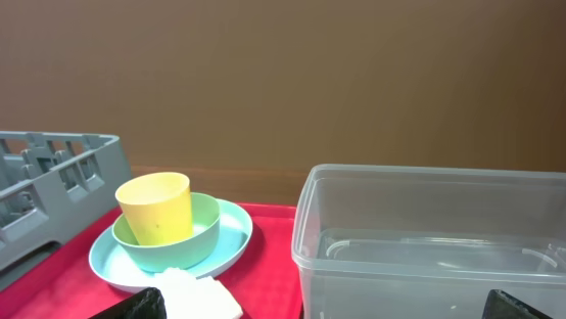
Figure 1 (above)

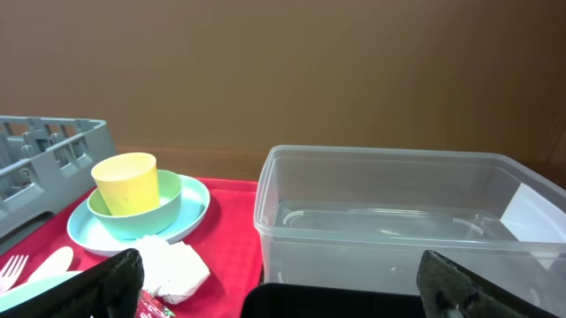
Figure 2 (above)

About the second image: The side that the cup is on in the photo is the left.
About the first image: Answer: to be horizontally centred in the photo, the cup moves right.
